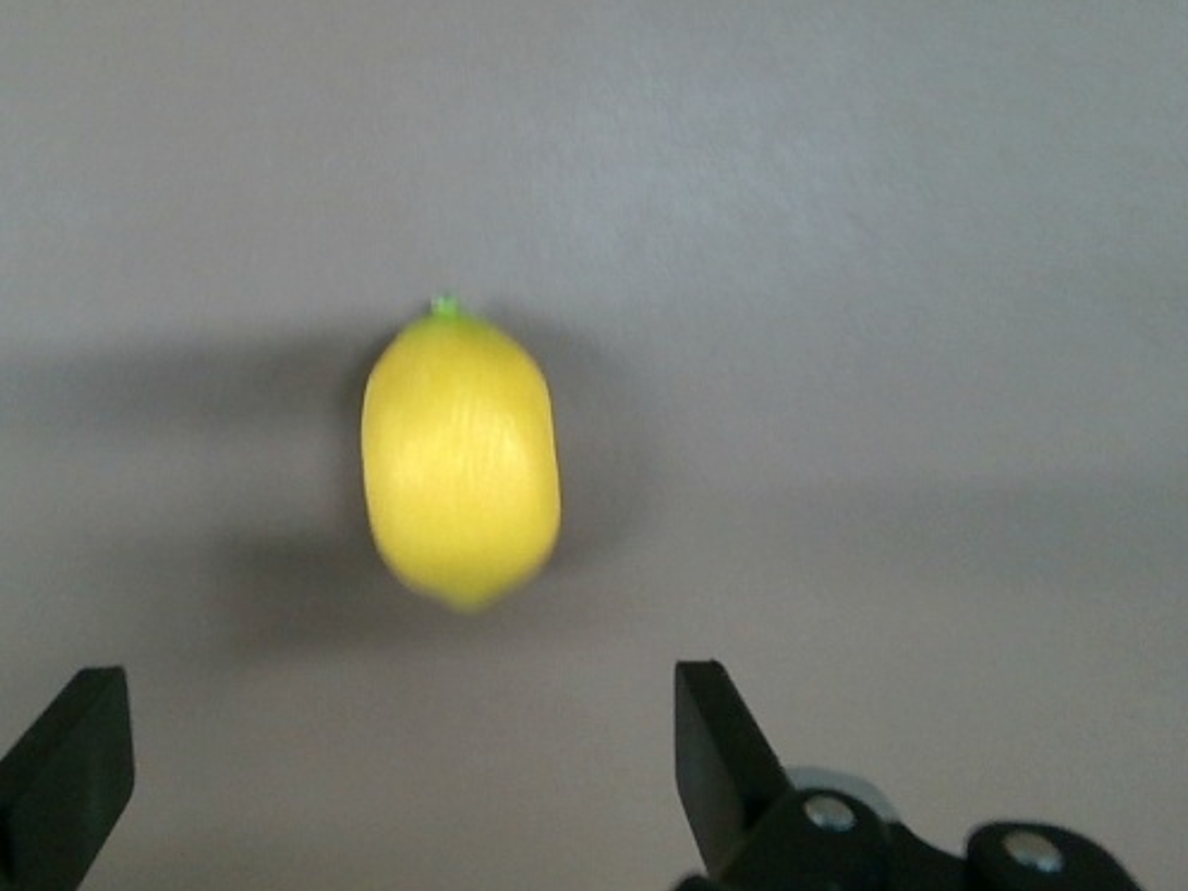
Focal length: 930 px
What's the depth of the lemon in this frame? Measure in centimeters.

24.9cm

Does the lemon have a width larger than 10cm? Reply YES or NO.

NO

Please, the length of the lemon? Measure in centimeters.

9.7cm

